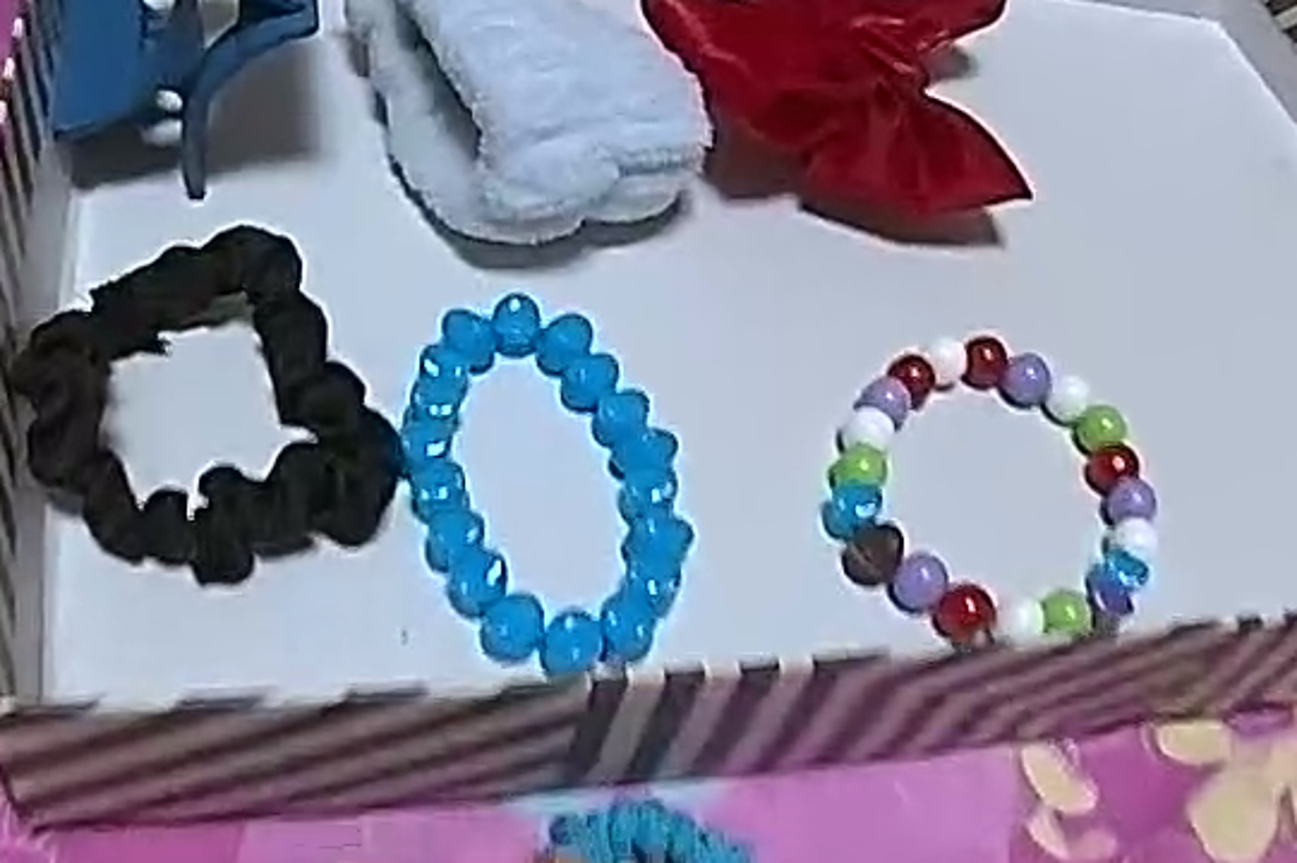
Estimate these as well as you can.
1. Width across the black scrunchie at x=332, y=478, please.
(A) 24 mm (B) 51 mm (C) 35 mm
(B) 51 mm
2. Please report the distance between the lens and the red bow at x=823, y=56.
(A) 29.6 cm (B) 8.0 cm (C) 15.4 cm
(A) 29.6 cm
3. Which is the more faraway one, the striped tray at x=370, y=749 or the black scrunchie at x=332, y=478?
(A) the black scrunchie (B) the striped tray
(A) the black scrunchie
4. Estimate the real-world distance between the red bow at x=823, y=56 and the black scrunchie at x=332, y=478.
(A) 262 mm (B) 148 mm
(B) 148 mm
